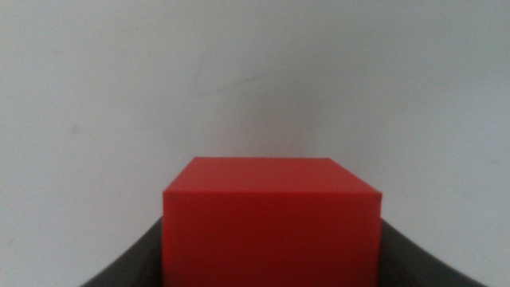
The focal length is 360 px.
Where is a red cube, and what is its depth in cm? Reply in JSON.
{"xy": [270, 219], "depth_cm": 8.7}
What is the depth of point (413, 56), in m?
0.16
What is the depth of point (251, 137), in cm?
16.1
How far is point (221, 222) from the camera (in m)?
0.09
